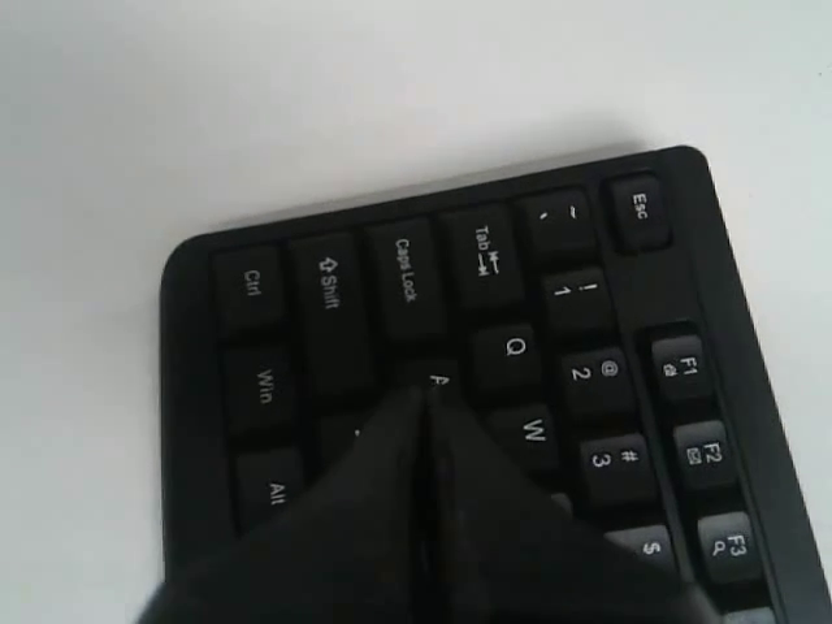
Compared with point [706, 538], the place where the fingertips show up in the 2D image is higher.
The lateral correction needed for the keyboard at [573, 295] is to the right.
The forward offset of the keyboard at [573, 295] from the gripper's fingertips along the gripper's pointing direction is 3 centimetres.
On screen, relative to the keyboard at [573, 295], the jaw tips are lower.
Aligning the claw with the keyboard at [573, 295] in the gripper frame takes 4 centimetres to the right and 2 centimetres up.
